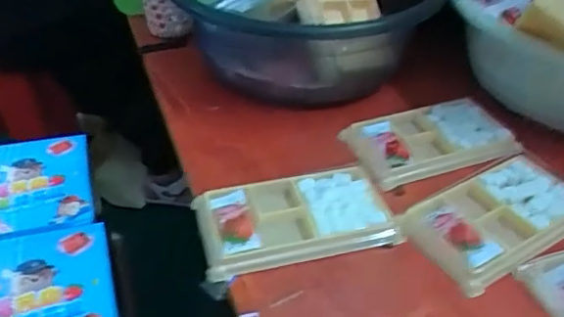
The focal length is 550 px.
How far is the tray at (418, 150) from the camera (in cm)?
47.6
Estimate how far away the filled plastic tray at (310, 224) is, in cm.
40.2
